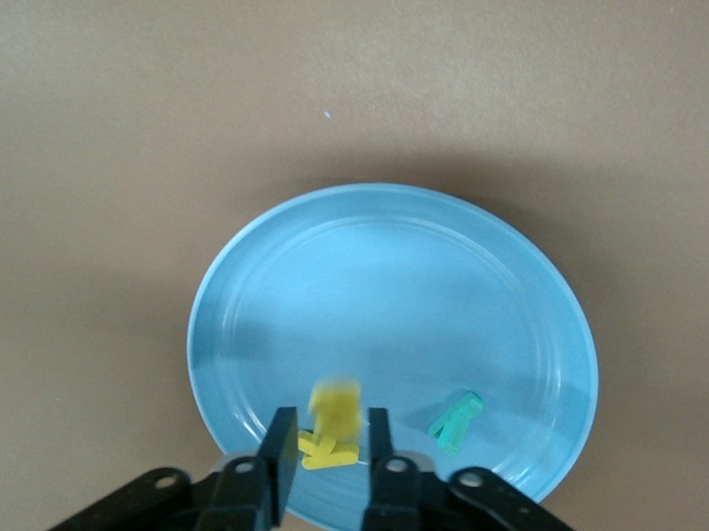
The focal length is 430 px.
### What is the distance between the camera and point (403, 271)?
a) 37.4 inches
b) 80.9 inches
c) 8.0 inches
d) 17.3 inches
c) 8.0 inches

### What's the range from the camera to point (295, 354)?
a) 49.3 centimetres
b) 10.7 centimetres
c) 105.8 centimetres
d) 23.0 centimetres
d) 23.0 centimetres

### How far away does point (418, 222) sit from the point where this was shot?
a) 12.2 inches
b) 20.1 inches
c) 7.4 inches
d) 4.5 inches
c) 7.4 inches

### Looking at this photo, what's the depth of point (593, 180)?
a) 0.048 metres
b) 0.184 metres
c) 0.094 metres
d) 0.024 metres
b) 0.184 metres

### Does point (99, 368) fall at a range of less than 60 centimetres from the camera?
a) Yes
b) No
a) Yes

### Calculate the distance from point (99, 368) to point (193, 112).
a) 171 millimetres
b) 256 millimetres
a) 171 millimetres

